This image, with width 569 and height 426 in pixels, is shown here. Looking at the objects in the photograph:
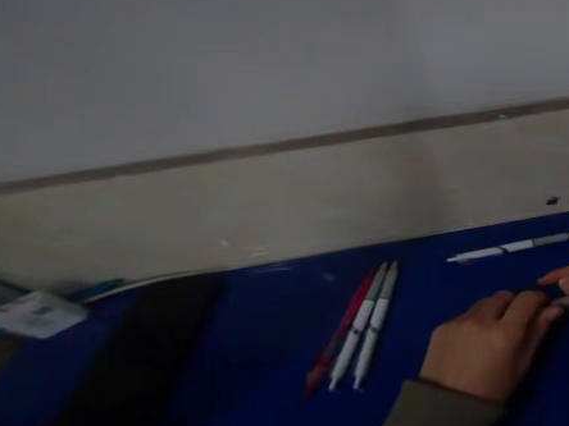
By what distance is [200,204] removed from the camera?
1.599ft

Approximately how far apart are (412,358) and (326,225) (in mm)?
188

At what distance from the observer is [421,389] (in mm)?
317

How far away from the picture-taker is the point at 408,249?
483 mm

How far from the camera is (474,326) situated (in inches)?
12.08

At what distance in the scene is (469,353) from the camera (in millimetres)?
297

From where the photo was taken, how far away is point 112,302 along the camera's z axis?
61.9cm

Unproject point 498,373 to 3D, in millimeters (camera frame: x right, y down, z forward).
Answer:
(135, 152, 286)

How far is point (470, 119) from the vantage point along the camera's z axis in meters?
0.334

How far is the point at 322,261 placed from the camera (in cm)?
52.1

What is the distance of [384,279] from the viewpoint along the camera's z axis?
0.458 meters

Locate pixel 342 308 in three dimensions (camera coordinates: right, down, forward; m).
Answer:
(0.052, 0.122, 0.456)

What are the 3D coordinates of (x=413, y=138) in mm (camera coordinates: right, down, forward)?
(97, -83, 363)
